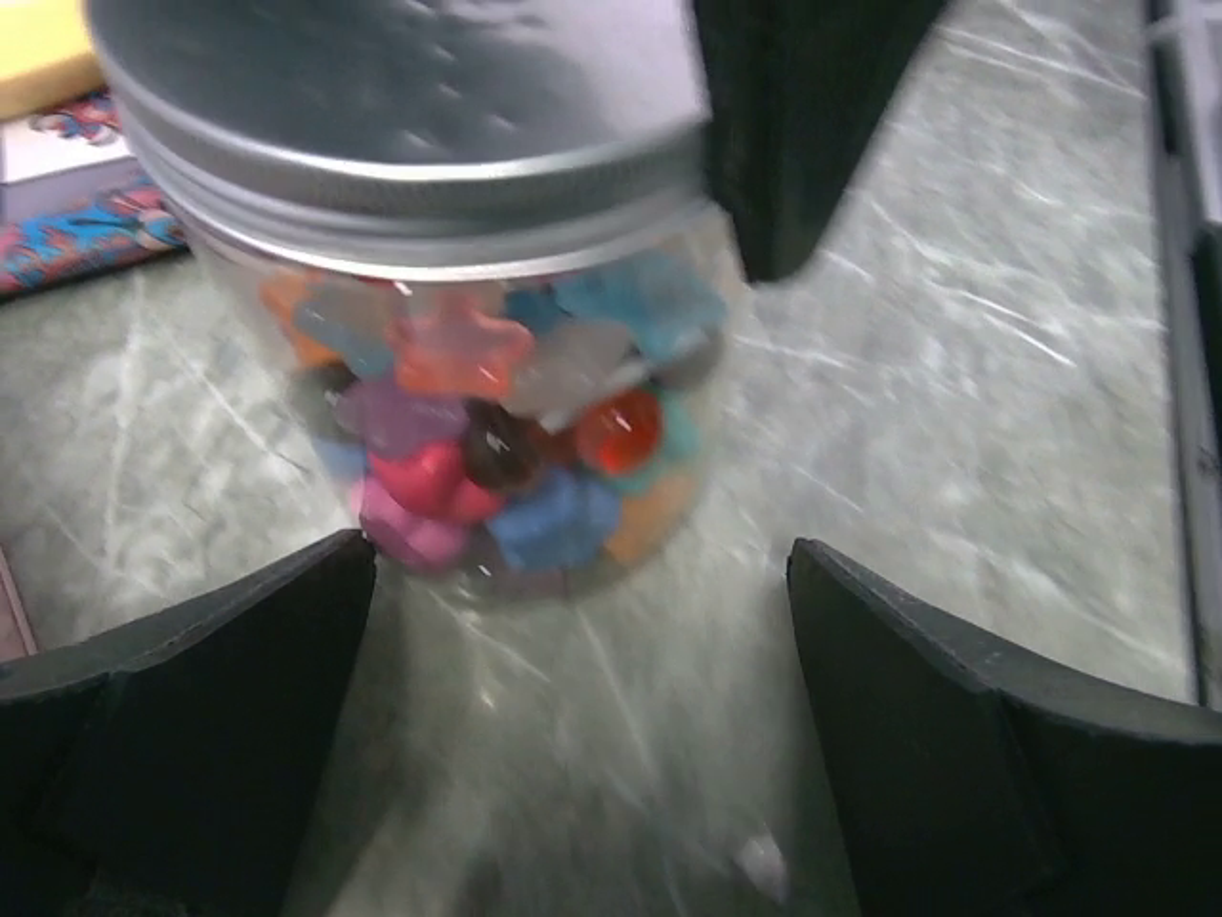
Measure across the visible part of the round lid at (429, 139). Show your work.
Physical size: about 6.1 cm
Endpoints: (128, 139), (701, 139)
Apparent size = 701 - 128 = 573 px
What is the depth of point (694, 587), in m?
0.15
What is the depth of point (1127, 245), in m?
0.21
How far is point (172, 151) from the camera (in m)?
0.07
